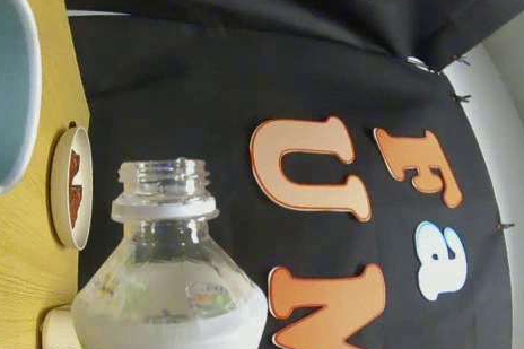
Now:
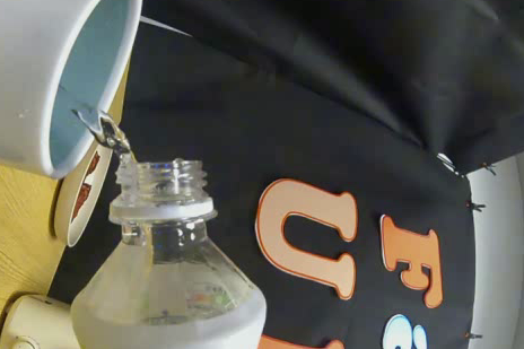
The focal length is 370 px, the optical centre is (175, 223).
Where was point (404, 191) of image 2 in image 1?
[388, 101]
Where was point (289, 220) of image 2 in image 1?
[285, 158]
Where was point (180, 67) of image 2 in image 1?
[130, 46]
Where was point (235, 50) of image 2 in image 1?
[171, 13]
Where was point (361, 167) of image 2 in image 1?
[338, 89]
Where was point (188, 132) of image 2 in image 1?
[164, 104]
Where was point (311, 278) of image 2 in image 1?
[324, 209]
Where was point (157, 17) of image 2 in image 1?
[90, 7]
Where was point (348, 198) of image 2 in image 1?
[335, 121]
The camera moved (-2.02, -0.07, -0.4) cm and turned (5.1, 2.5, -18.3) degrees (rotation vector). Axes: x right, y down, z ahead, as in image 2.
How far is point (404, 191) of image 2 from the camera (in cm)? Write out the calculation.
Match in image 1: (388, 101)
Lens distortion: too large to triangulate
Depth ≈ 98.9 cm
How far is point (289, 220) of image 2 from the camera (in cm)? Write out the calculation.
Match in image 1: (285, 158)
Lens distortion: too large to triangulate
Depth ≈ 82.3 cm
